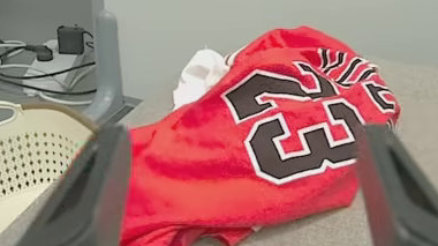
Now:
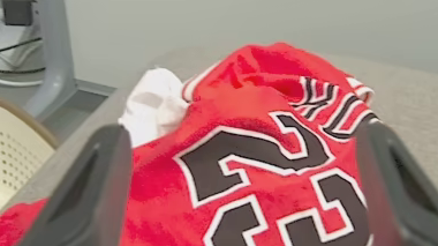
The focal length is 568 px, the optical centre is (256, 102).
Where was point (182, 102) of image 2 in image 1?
[225, 66]
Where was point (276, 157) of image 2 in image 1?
[297, 91]
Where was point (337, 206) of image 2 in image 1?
[342, 123]
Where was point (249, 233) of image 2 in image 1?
[277, 139]
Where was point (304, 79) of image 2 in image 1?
[321, 50]
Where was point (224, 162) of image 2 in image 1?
[258, 97]
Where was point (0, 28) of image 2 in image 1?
[55, 55]
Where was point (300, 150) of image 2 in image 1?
[315, 87]
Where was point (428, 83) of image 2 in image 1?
[428, 70]
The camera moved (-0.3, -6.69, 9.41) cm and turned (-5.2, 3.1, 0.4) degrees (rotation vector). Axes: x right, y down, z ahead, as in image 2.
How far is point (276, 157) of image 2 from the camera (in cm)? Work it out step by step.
In image 1: (297, 91)
Lens distortion: small
With the camera's turn undone = (297, 91) rotated by (5.2, -3.1, -0.4) degrees = (266, 39)
Disparity in y = 39 - 157 = -118 px
Pixels from centre = 39 - 102 = -63 px
Depth = (focal length * move down - pixels from centre * move ahead) / disparity = (568 * (-6.69) - (-63) * 9.41) / (-118) = (-3799.92 - (-592.83)) / (-118) = -3207.09 / (-118) = 27.2 cm
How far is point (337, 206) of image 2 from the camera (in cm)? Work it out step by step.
In image 1: (342, 123)
Lens distortion: small
With the camera's turn undone = (342, 123) rotated by (5.2, -3.1, -0.4) degrees = (311, 71)
Disparity in y = 71 - 206 = -135 px
Pixels from centre = 71 - 102 = -31 px
Depth = (focal length * move down - pixels from centre * move ahead) / disparity = (568 * (-6.69) - (-31) * 9.41) / (-135) = (-3799.92 - (-291.71)) / (-135) = -3508.21 / (-135) = 26.0 cm
